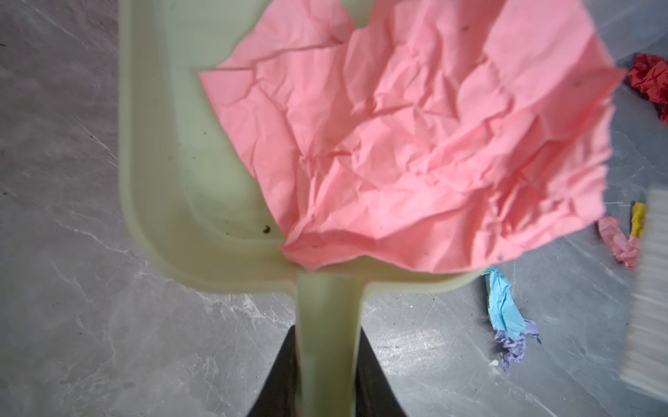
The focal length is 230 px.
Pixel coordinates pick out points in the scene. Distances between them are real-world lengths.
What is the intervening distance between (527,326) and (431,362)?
132 millimetres

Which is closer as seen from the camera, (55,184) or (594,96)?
(594,96)

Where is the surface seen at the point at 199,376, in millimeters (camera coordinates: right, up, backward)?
(-141, -180, -261)

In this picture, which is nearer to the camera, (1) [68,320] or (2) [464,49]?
(2) [464,49]

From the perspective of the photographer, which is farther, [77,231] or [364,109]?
[77,231]

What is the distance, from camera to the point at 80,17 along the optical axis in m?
0.295

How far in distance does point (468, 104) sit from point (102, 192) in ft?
1.201

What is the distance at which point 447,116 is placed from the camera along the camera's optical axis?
6.2 centimetres

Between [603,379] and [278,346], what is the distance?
0.435 m

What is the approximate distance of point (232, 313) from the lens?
0.894 feet

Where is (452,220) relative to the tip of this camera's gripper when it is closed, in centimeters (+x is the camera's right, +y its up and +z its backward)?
(3.6, 4.7, 3.0)

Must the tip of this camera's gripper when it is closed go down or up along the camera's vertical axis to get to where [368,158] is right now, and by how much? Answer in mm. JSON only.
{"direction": "up", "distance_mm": 63}

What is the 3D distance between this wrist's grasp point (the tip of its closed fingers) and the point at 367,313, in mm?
216

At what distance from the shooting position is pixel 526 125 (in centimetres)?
6.1

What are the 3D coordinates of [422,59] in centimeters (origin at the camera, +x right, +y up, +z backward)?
(2.6, 3.7, -6.4)

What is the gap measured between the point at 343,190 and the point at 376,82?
0.030 metres

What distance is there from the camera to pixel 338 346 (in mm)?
68

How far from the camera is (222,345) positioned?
0.267 metres

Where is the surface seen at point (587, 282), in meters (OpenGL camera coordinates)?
(0.369, -0.103, -0.328)

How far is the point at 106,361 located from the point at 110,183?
0.606 ft

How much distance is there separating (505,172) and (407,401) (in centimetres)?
32.3

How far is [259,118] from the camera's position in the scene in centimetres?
8.5

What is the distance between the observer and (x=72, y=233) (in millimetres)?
264

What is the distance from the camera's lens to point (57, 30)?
289mm

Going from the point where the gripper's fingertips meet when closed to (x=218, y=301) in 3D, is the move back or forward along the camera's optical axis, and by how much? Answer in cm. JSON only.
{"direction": "forward", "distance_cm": 17.8}
